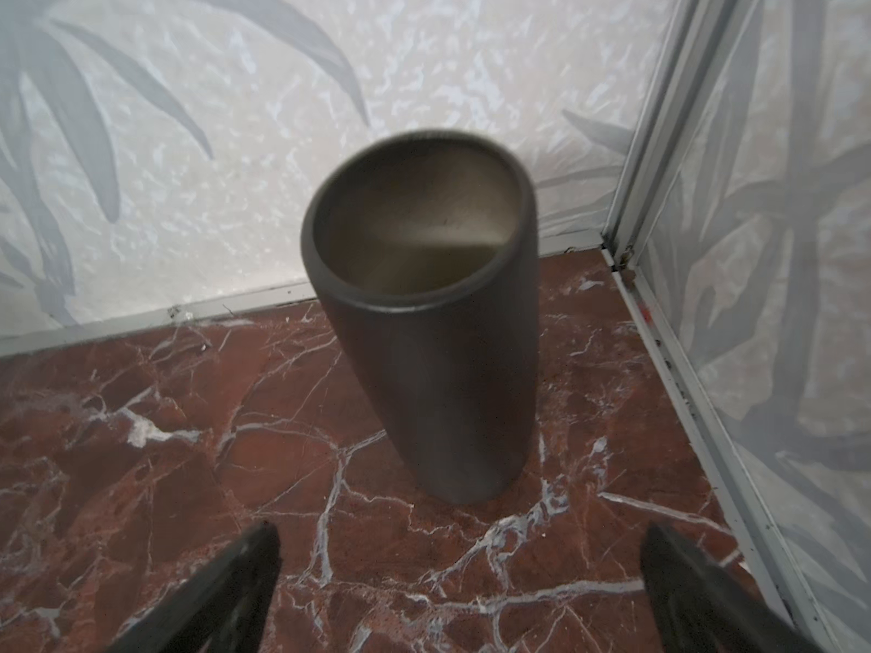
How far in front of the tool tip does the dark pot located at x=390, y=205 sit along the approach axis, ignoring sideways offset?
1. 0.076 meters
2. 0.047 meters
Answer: 1
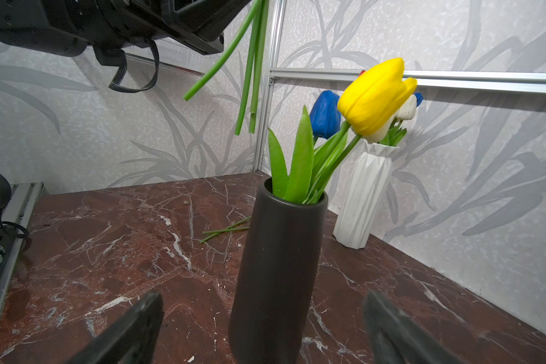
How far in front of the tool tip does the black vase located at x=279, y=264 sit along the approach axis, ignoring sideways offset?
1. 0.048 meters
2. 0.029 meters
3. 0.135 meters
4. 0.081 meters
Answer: 4
